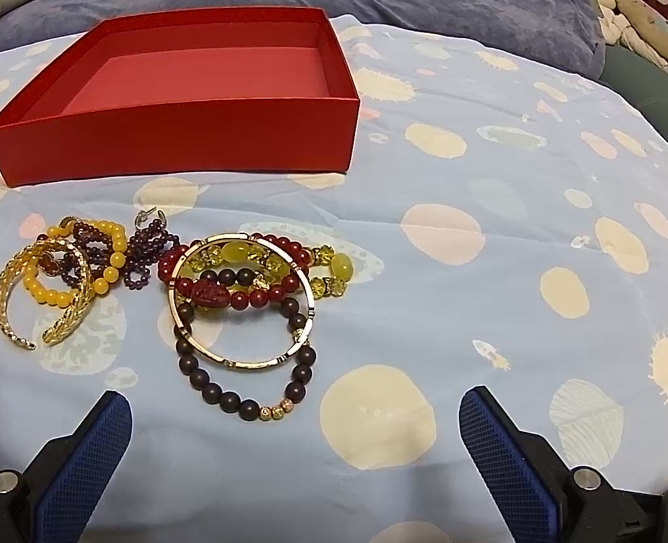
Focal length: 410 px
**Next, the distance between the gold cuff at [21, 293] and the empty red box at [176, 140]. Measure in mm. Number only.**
121

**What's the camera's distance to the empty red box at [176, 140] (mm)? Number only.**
212

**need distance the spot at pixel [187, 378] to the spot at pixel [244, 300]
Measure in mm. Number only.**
40

